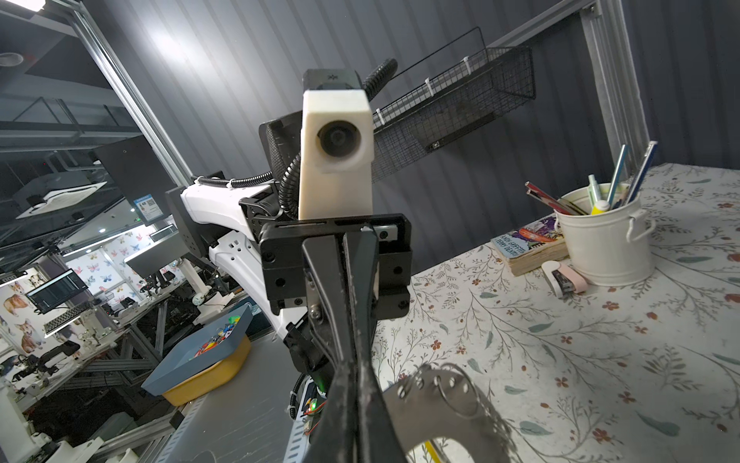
Prompt: Does the book come before or after the image centre in a left-to-right scan?
Response: After.

Prompt: If you stood in front of the camera, facing it, which way, left or right, would you turn your head to look straight at the book?
Response: Left.

